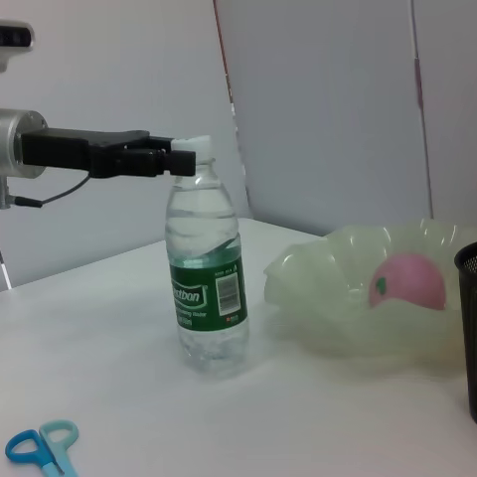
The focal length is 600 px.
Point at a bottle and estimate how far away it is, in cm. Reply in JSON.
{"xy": [202, 226], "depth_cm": 46.0}
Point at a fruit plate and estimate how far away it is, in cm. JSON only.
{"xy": [317, 283], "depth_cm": 58.7}
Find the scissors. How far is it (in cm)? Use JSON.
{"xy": [50, 456], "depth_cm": 42.3}
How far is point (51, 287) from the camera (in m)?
0.827
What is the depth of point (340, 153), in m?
0.741
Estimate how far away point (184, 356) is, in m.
0.546
